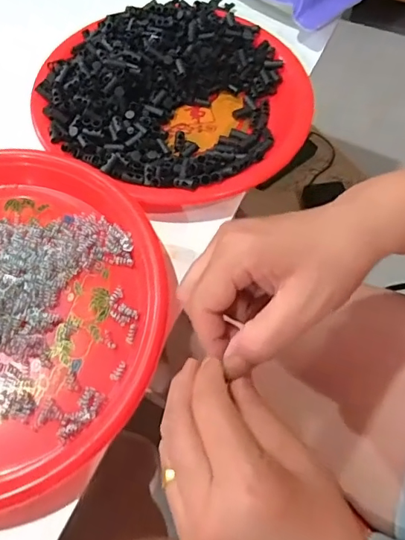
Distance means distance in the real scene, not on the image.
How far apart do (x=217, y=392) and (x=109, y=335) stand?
122 mm

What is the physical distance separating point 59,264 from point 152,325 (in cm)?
8.4

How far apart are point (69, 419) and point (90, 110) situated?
0.25 meters

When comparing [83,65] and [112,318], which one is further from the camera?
[83,65]

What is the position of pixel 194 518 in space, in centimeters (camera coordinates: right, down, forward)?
(-0.5, 10.6, 23.0)

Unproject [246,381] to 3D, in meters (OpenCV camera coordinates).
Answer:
(0.022, 0.058, 0.274)

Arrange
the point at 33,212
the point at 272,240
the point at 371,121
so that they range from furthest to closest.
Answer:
the point at 371,121 → the point at 33,212 → the point at 272,240

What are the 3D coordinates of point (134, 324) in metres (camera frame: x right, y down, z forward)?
(-0.050, 0.037, 0.347)

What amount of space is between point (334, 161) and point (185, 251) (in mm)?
686

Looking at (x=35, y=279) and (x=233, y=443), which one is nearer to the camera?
(x=233, y=443)

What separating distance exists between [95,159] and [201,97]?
0.441ft

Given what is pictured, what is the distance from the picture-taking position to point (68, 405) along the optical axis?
1.049 feet

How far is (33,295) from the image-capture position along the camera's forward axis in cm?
34.4

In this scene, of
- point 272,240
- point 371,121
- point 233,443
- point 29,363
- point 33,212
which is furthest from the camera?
point 371,121

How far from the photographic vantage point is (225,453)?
0.750 feet

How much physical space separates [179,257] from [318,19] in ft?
1.03

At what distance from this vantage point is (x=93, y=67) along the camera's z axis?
41.3 cm

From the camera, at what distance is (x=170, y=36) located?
428 millimetres

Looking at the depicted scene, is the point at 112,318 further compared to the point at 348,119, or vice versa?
the point at 348,119

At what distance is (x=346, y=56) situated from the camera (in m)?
1.32

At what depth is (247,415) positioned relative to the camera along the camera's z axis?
26.4 cm

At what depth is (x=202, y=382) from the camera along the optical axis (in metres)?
0.25

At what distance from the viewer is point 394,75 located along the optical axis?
1.33 m
